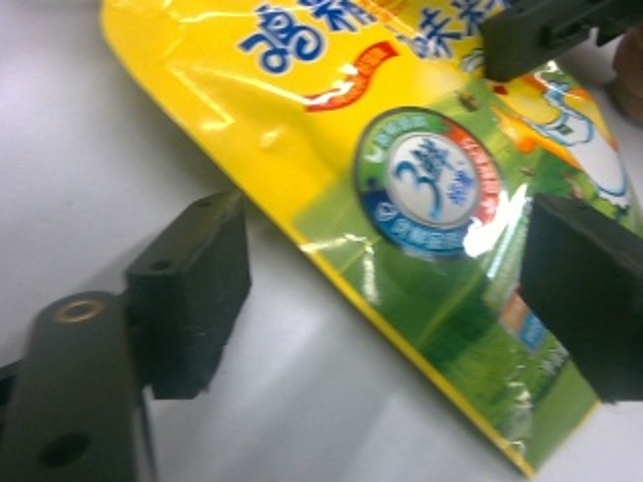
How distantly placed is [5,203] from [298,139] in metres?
0.063

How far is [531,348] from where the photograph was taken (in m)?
0.109

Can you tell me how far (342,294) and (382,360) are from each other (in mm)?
19

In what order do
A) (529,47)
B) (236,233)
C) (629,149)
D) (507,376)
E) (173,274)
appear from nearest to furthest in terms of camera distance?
(173,274) → (236,233) → (507,376) → (529,47) → (629,149)

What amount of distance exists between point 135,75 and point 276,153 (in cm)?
3.7

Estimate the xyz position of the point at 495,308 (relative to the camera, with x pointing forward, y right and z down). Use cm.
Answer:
(10.9, 4.5, 1.7)

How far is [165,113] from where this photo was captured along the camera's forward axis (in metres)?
0.115

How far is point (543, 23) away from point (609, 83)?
126mm

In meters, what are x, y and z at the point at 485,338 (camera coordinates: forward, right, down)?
(0.108, 0.042, 0.025)

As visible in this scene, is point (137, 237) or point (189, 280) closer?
point (189, 280)

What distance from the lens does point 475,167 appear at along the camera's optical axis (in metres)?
0.119

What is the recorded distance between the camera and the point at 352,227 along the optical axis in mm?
107

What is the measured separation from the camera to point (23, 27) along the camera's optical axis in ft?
0.362

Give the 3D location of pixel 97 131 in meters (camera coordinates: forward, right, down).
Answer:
(0.106, -0.052, -0.026)

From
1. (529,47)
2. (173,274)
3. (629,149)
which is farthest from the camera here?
(629,149)

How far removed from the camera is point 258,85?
11.1cm

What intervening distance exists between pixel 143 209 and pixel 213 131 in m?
0.025

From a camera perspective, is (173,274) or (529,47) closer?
(173,274)

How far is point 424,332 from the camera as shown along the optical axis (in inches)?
4.16

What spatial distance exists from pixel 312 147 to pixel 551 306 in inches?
2.62

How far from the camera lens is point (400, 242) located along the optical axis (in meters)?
0.108

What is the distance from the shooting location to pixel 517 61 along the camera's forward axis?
0.147 m

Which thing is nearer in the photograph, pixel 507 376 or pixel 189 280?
pixel 189 280
